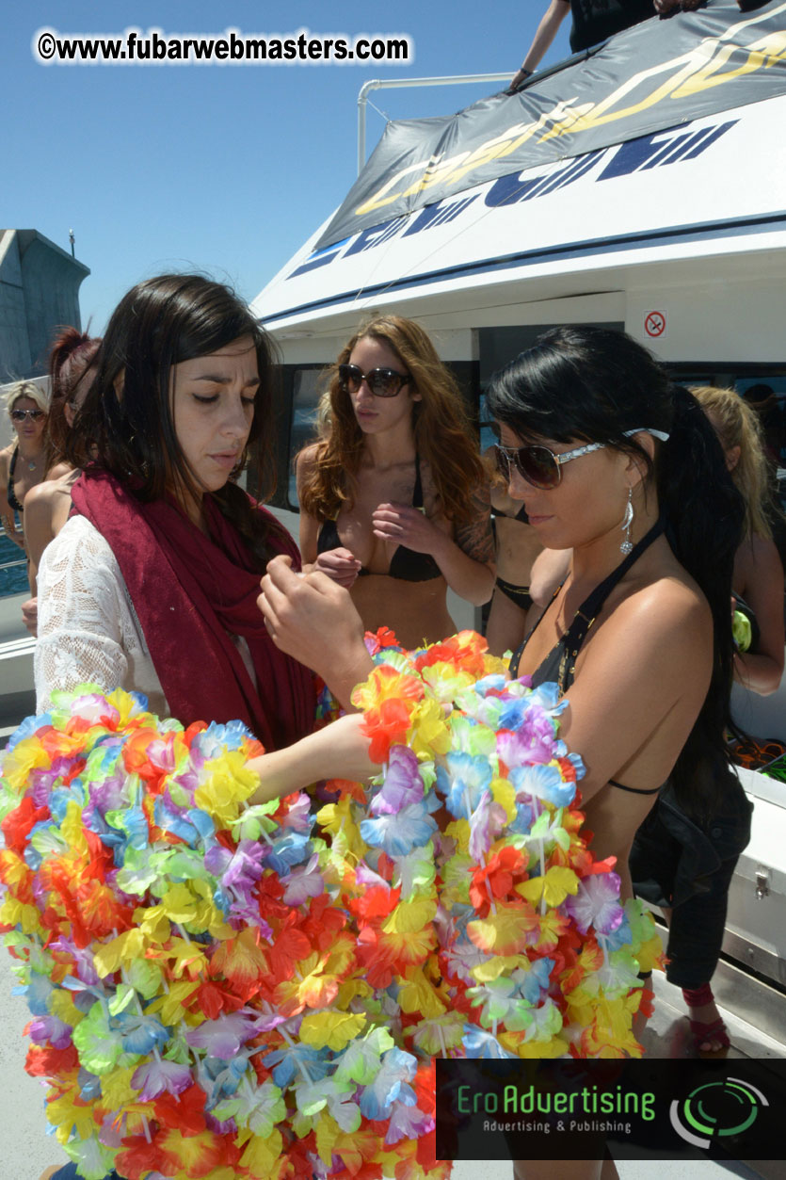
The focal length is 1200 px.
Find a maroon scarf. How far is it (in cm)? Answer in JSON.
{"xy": [200, 611], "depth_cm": 145.3}
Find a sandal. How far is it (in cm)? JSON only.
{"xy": [707, 1026], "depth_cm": 208.8}
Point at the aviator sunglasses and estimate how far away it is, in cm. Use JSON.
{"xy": [548, 460], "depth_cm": 145.5}
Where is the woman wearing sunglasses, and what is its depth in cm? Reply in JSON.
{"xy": [626, 569], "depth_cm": 146.7}
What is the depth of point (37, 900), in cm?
135.1
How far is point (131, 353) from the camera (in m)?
1.450
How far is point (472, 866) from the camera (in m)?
1.349
